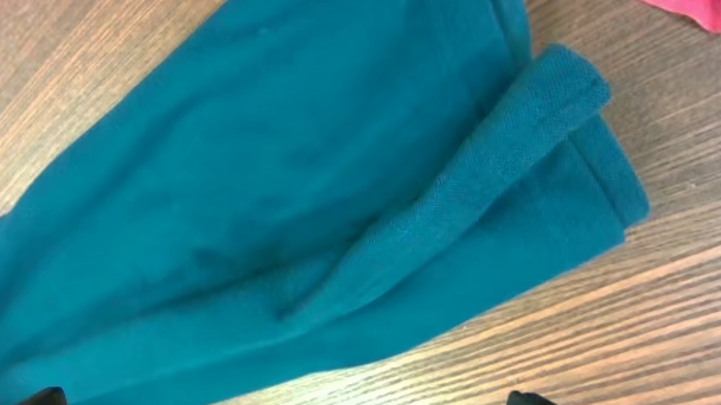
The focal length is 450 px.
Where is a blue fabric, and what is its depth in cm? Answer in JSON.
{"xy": [354, 171], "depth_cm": 22.8}
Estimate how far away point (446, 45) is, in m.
0.199
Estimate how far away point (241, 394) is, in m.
0.287
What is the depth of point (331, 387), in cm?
26.3
